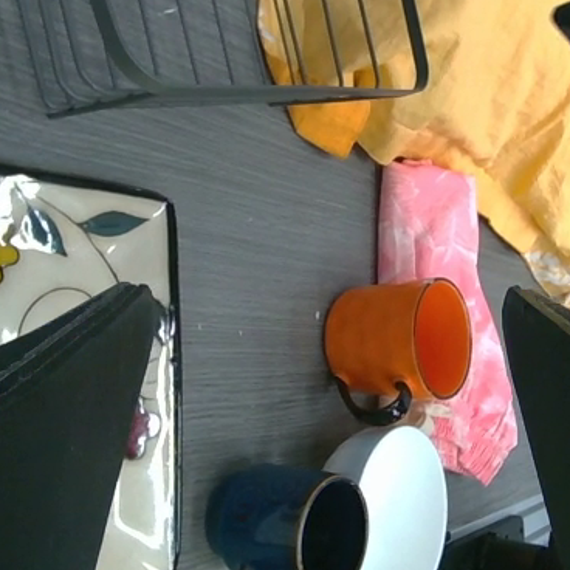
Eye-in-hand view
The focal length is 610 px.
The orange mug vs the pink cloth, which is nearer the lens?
The orange mug is nearer.

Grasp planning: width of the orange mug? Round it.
11 cm, roughly.

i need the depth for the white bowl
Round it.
Somewhere near 42 cm.

